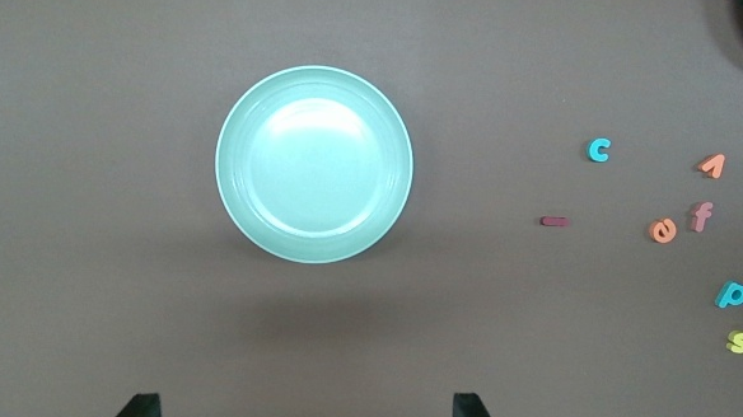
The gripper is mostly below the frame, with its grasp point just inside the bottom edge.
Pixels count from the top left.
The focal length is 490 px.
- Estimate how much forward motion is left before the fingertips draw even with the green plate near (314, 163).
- approx. 35.8 cm
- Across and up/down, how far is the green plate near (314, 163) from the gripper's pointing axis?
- left 1.6 cm, up 8.8 cm
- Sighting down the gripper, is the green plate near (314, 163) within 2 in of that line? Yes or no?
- no
